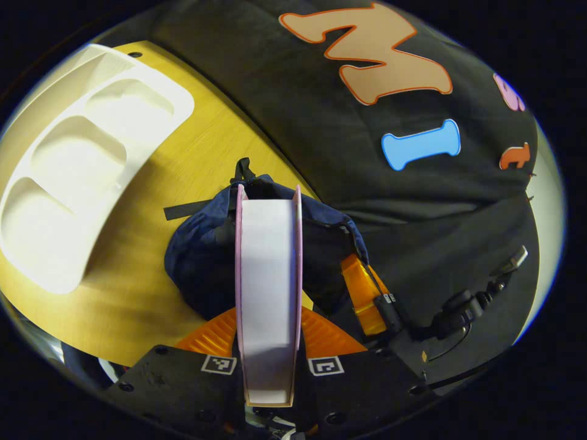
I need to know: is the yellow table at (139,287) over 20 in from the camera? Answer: No.
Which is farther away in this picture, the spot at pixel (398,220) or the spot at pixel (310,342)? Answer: spot at pixel (398,220)
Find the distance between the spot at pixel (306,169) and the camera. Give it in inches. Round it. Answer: 26
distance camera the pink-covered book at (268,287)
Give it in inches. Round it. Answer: 4
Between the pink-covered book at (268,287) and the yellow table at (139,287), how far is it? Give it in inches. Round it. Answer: 10
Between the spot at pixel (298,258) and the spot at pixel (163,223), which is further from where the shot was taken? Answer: spot at pixel (163,223)
